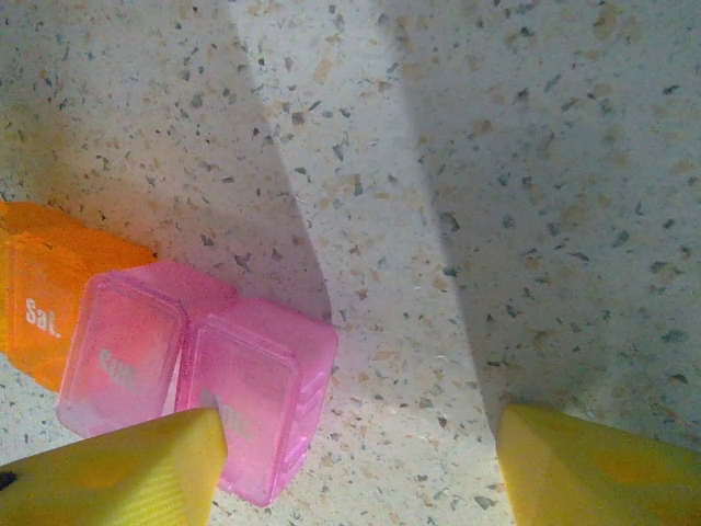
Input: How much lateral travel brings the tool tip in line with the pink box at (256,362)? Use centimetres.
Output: left: 2.1 cm
